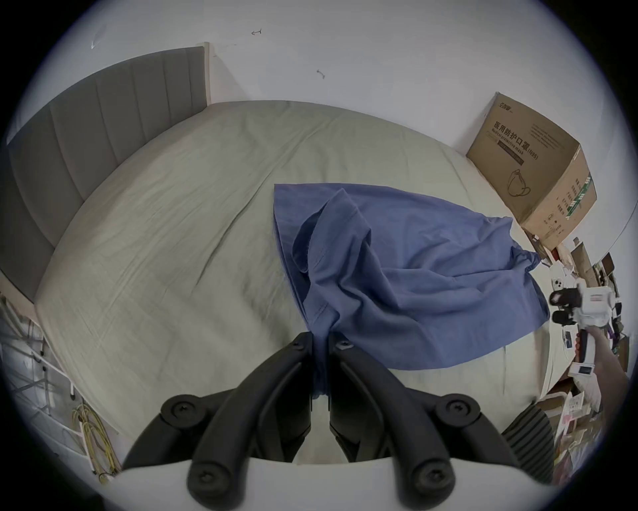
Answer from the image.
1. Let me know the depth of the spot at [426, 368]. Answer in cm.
16.2 cm
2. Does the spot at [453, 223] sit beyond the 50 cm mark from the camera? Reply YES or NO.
NO
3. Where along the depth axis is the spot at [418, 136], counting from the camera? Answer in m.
0.712 m
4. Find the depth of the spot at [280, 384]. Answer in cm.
6.2 cm
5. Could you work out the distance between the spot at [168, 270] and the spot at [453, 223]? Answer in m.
0.468 m
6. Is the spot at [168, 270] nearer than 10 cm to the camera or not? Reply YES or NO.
NO
